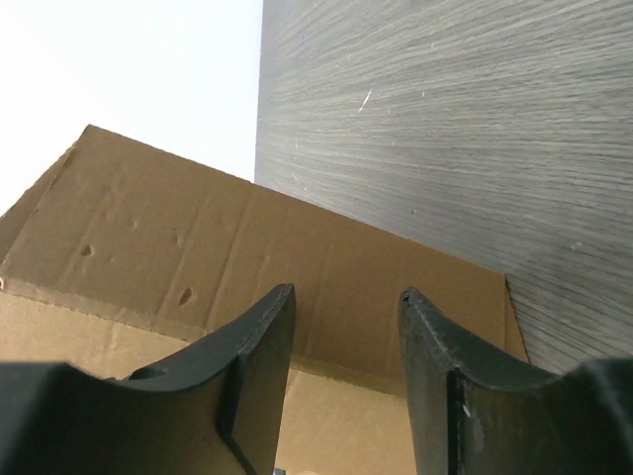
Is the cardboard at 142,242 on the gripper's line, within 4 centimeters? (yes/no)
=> No
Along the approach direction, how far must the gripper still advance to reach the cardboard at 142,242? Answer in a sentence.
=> Along the gripper's pointing direction, the cardboard at 142,242 lies ahead of the fingertips by 1.2 centimeters.
